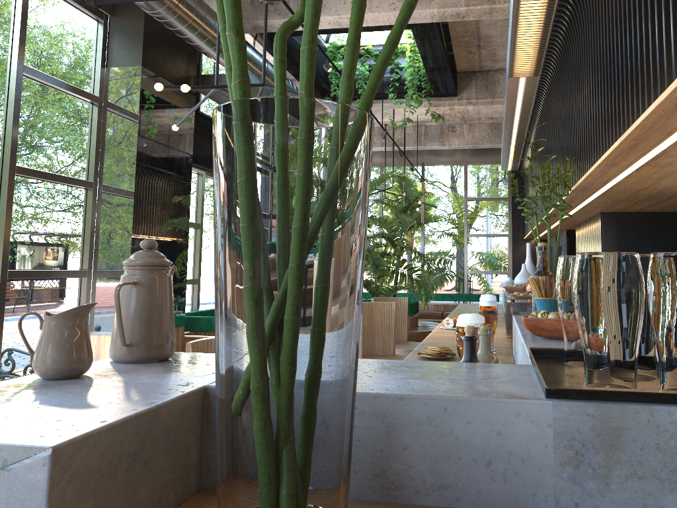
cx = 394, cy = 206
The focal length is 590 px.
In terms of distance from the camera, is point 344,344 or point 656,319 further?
point 656,319

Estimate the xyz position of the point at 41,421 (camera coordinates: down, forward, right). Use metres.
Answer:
(0.25, 0.68, -0.41)

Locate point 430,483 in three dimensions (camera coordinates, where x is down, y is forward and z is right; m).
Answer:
(0.39, 0.83, 0.05)

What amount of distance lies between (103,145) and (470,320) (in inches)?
186

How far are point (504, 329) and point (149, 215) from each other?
3.91 metres

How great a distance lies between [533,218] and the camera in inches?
397

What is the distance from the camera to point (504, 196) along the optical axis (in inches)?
514

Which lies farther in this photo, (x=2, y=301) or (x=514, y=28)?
(x=2, y=301)

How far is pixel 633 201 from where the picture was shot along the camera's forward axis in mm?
5509

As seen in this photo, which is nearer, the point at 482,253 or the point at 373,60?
the point at 373,60

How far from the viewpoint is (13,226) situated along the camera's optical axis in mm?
4629

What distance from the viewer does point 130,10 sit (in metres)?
5.67

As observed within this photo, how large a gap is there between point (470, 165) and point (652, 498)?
12620 millimetres

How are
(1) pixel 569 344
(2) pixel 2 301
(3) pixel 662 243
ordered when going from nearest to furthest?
(1) pixel 569 344 < (2) pixel 2 301 < (3) pixel 662 243

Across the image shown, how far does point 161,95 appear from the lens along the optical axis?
5.92m

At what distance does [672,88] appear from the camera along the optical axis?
2.10 metres

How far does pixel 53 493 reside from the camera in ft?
1.92

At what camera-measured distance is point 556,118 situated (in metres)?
6.32

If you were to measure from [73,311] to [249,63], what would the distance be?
19.2 ft

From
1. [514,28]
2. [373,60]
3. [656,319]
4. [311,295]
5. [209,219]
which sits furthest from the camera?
[373,60]

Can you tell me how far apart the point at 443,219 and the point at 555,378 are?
40.3 ft

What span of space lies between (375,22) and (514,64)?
12.6ft

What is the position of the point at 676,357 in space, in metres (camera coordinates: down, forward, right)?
(0.22, 0.85, 0.41)
